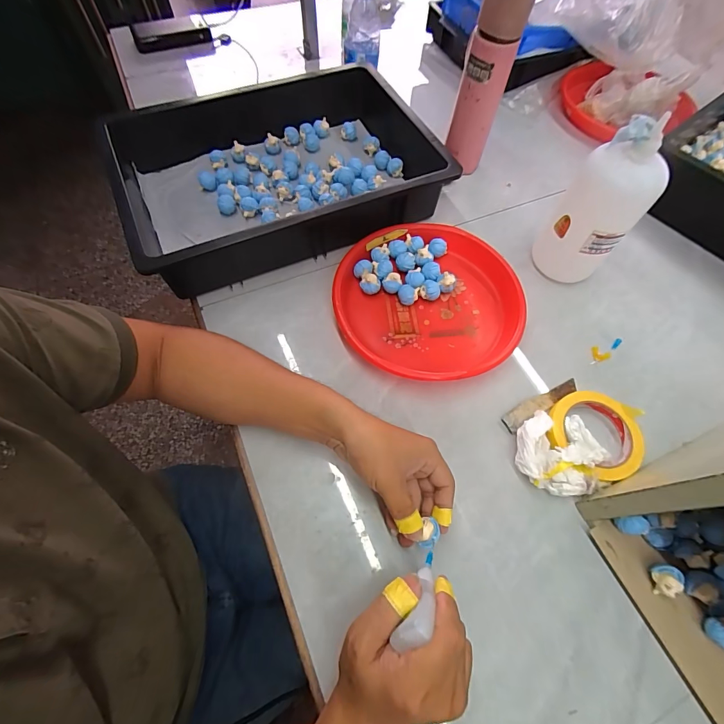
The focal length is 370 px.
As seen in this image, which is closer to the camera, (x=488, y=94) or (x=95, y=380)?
(x=95, y=380)

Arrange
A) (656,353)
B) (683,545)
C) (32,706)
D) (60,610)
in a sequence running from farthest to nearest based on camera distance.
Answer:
(656,353)
(683,545)
(60,610)
(32,706)

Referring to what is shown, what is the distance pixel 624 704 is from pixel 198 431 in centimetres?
111.9

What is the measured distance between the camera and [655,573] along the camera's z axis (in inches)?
14.28

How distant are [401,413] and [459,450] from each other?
80mm

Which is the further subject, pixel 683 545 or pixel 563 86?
pixel 563 86

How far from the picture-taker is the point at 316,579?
371mm

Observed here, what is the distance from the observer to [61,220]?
151.1 cm

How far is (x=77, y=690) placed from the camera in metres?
0.27

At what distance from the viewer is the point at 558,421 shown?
0.45 metres

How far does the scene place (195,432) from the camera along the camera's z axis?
116.1cm

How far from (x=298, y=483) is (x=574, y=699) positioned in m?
0.32

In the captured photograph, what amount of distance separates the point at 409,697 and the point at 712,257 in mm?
741

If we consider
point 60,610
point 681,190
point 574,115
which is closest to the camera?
point 60,610

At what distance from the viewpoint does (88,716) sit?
270 millimetres

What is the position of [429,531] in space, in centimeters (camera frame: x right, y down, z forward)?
(6.6, 16.5, 36.2)

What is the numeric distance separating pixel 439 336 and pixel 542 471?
20.5 cm

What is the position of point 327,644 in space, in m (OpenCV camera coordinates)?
(-0.032, 0.264, 0.349)

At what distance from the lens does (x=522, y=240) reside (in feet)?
1.92

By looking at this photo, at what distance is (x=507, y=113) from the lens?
73.1cm

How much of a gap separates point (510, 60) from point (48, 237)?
174.4 cm

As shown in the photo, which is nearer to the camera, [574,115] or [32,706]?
[32,706]

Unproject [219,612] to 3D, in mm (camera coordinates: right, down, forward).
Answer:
(-173, 305, 453)
